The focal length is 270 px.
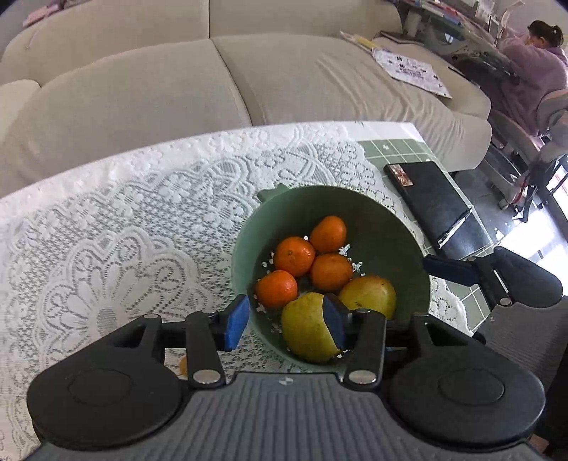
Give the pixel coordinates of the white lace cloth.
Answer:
[117, 227]

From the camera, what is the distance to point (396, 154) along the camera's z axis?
0.48 metres

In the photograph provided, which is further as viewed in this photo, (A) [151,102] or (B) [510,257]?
(A) [151,102]

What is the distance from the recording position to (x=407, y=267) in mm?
271

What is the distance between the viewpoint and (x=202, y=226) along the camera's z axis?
1.083 feet

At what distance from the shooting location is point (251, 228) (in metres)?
0.25

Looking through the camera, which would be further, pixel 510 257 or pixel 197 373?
pixel 510 257

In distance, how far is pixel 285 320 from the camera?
0.24 metres

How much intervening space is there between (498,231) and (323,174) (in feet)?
4.02

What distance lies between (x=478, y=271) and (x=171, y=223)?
1.111 feet

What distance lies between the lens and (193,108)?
481 millimetres

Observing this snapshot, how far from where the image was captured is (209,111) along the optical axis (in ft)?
1.60

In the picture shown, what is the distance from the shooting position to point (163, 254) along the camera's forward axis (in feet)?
0.99

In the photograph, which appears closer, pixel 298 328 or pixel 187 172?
pixel 298 328

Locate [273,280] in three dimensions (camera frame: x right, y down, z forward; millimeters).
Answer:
(-12, 44, 262)

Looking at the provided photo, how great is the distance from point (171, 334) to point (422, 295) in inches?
9.32

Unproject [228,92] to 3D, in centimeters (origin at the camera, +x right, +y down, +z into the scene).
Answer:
(-13.0, -33.5, 53.9)

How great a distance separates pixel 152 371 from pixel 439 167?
62.1 centimetres

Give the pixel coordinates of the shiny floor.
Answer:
(529, 244)
